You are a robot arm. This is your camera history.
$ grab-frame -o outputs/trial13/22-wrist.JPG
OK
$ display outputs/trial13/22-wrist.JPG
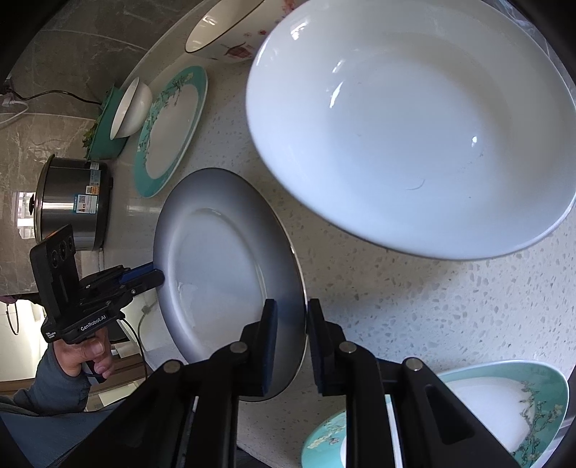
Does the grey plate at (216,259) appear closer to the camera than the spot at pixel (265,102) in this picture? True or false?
false
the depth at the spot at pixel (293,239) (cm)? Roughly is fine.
~13 centimetres
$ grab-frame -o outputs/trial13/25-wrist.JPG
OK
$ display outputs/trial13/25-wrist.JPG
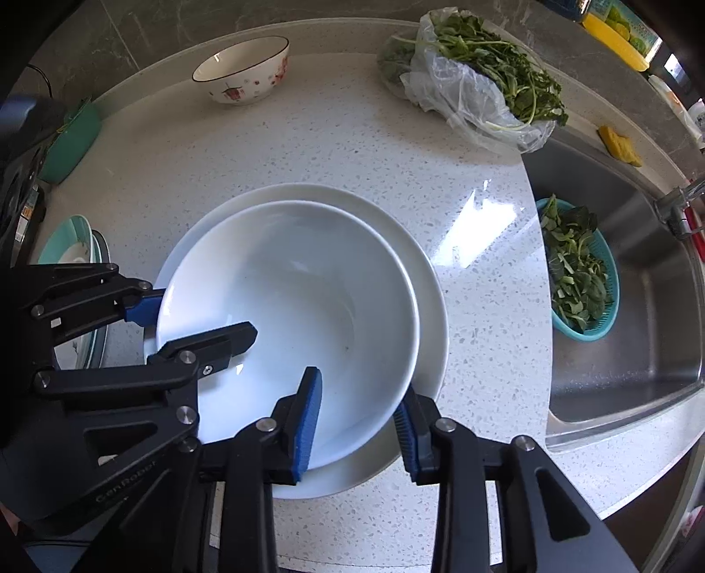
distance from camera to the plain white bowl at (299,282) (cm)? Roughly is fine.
~16 centimetres
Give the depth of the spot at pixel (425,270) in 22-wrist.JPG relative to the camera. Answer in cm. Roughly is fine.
~9 centimetres
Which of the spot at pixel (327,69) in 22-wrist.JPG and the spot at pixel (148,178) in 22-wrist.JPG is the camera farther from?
the spot at pixel (148,178) in 22-wrist.JPG
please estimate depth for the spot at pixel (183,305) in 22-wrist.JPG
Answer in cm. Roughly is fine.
~19 centimetres
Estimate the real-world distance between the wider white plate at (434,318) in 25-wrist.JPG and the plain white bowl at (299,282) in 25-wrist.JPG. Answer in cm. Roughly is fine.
~8 centimetres
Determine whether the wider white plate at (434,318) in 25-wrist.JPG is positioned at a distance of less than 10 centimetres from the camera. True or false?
false
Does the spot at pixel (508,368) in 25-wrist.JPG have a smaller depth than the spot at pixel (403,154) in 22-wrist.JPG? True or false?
false
